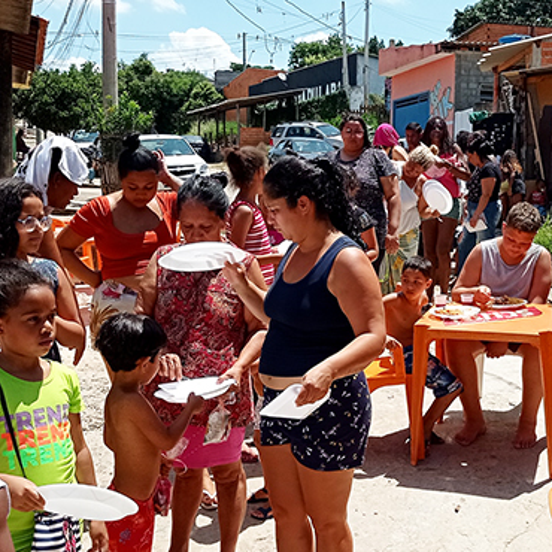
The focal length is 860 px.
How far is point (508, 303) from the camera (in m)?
5.383
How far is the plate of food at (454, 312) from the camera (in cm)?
518.4
